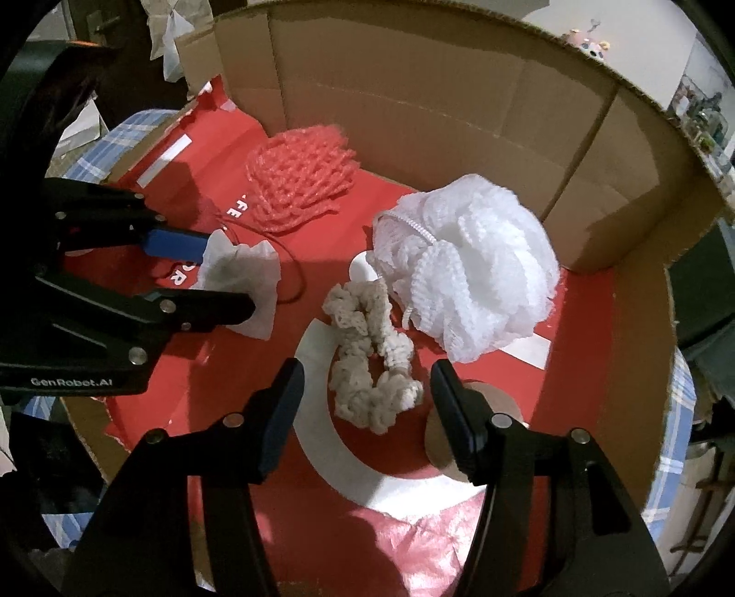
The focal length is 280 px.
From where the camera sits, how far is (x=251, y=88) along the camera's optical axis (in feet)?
0.59

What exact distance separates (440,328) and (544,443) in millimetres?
67

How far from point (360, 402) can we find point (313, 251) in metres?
0.10

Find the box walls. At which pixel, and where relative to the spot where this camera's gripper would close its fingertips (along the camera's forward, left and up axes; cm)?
(413, 92), offset (0.5, -2.7, 15.4)

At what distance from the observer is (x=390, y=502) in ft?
0.37

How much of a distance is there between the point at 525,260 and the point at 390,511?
13.3 centimetres

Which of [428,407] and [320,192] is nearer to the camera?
[428,407]

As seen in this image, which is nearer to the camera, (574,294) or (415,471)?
(415,471)

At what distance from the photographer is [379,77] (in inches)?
5.32

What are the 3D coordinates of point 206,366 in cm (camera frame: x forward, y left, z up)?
(14.1, 9.1, -4.2)

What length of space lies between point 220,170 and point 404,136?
15.0cm

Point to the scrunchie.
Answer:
[372, 358]

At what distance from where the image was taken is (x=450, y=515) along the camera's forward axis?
0.11m

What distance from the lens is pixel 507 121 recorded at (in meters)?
0.12

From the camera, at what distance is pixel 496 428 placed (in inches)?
2.82

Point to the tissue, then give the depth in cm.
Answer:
(243,285), 14.3 cm

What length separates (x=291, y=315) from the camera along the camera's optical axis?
15.6cm

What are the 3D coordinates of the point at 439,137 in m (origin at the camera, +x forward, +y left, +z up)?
(0.153, -0.046, 0.096)

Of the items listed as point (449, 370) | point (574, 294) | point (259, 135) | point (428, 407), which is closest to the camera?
point (449, 370)

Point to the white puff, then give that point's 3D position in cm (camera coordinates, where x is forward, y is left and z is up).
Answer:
[468,271], at (11.0, -4.2, 0.9)

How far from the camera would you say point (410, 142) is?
6.57 inches
